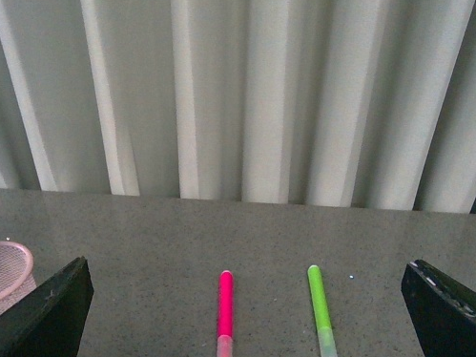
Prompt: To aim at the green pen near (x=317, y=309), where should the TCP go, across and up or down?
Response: About 11 cm right and 26 cm down.

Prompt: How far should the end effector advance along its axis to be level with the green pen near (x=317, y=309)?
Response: About 22 cm.

